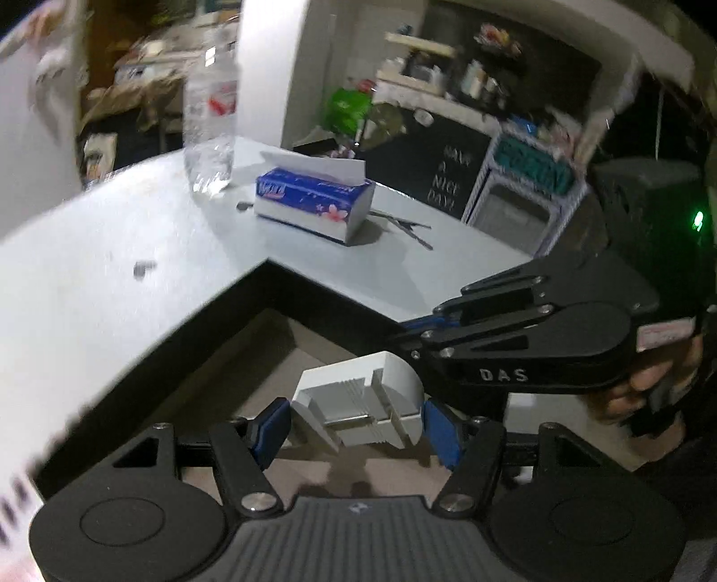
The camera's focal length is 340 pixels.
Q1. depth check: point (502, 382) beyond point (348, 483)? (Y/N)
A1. N

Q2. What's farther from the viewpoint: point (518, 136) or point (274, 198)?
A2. point (518, 136)

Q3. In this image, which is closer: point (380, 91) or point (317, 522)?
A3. point (317, 522)

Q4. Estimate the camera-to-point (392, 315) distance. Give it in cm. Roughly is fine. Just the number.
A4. 30

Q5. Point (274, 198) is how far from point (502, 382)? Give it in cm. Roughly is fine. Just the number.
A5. 31

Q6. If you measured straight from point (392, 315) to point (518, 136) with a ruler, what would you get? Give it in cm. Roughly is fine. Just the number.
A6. 126

